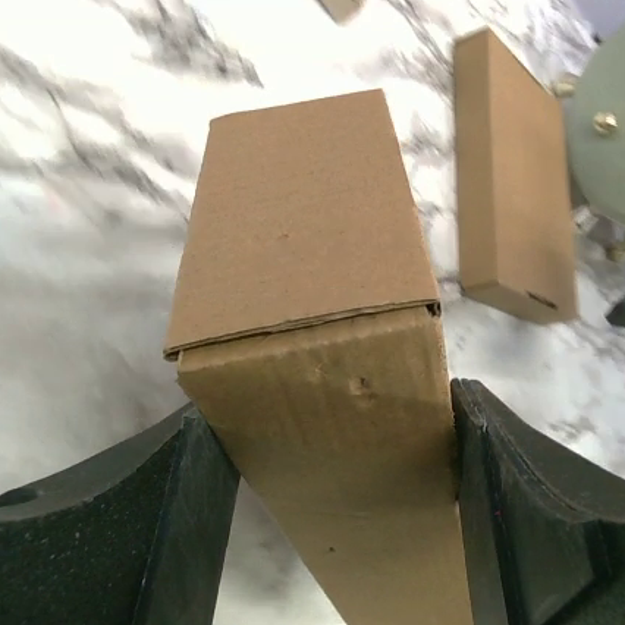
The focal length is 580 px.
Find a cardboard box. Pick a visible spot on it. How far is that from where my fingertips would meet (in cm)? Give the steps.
Where the fingertips would meet: at (348, 391), depth ~ 14.9 cm
Cardboard box: at (304, 341), depth ~ 10.1 cm
Ahead = object depth - fingertip depth = 10.1 - 14.9 = -4.8 cm
Right of the fingertips ~ -0.6 cm
Down from the fingertips ~ -1.5 cm
Distance = sqrt(ahead**2 + right**2 + down**2) = sqrt((-4.8)**2 + (-0.6)**2 + (-1.5)**2) = 5.1 cm
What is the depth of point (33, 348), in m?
0.19
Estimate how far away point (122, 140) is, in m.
0.23
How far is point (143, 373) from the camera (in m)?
0.22
